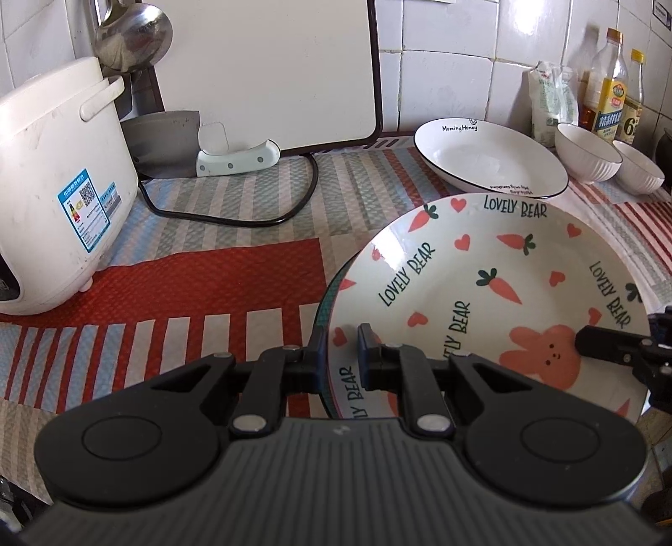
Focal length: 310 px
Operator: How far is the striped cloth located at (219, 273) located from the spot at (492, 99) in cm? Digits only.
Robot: 45.8
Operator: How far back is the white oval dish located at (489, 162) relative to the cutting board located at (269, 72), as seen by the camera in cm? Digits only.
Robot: 5.3
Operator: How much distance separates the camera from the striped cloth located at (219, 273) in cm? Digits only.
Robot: 25.2
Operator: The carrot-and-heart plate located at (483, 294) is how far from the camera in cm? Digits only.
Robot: 18.5
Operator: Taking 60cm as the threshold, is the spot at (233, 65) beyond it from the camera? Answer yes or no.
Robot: No.
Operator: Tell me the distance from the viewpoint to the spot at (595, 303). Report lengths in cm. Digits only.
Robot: 14.8
